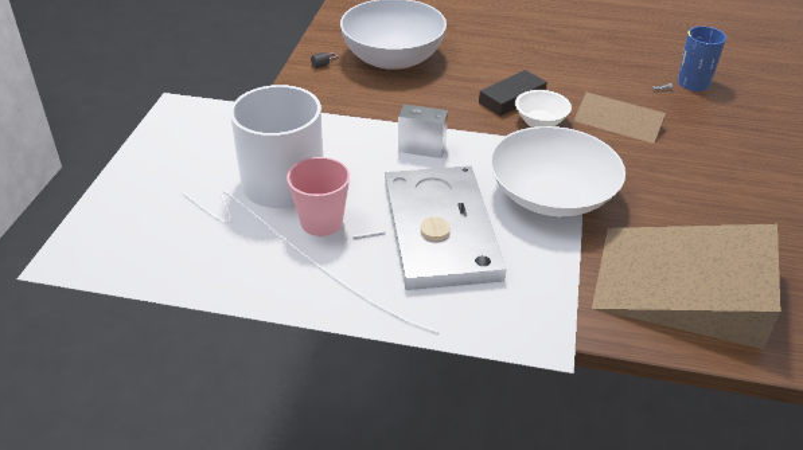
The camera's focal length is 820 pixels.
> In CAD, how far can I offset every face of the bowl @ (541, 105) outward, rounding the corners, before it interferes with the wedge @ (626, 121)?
0.023 meters
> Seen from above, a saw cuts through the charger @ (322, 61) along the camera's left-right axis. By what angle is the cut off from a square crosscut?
59°
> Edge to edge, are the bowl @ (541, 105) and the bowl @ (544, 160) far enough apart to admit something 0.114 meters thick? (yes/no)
No
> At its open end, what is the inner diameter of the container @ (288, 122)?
0.113 meters
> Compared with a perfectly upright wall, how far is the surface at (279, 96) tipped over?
0°
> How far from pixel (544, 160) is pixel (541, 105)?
0.153 meters
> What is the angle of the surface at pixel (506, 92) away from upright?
89°
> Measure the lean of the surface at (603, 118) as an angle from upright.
63°
